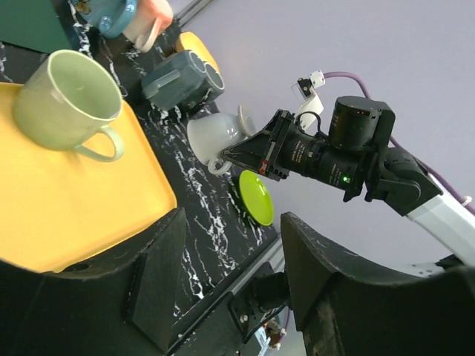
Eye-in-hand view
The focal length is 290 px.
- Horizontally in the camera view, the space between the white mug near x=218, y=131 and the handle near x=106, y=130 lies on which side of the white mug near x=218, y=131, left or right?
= left
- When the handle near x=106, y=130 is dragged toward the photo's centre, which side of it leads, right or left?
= right
